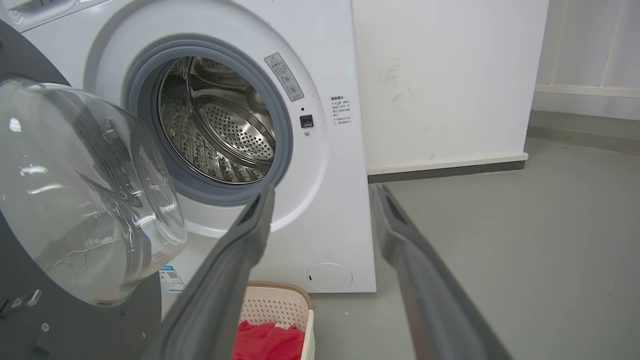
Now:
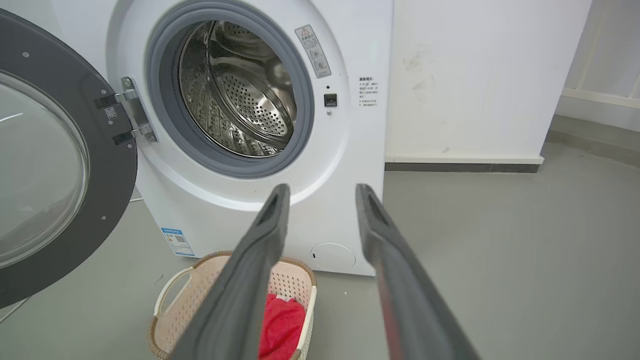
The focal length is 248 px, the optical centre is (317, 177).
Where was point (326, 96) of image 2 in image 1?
[301, 117]
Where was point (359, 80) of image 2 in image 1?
[331, 99]
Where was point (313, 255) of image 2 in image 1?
[309, 277]
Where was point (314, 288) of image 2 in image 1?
[311, 312]
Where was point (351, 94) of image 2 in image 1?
[325, 113]
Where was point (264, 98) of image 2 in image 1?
[247, 124]
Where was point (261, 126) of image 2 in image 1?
[247, 151]
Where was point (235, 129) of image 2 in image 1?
[221, 157]
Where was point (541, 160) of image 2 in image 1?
[525, 156]
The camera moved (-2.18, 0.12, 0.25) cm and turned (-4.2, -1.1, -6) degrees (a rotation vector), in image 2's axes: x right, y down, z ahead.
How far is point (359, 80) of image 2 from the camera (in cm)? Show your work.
Same point in image 1: (331, 99)
Lens distortion: small
With the camera's turn undone = (331, 99) rotated by (4.2, 1.1, 6) degrees = (345, 81)
Shift in x = 345 - 359 = -14 px
Pixels from centre = 345 - 317 = 28 px
Depth = (focal length * move right - pixels from centre * move ahead) / shift = (248 * (-2.18) - 28 * 0.25) / (-14) = (-540.64 - 7) / (-14) = -547.64 / (-14) = 39.1 cm
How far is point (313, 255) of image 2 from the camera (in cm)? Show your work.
Same point in image 1: (309, 277)
Lens distortion: small
With the camera's turn undone = (309, 277) rotated by (4.2, 1.1, 6) degrees = (305, 255)
Shift in x = 305 - 313 = -8 px, too small to triangulate
Estimated depth: about 65.0 cm
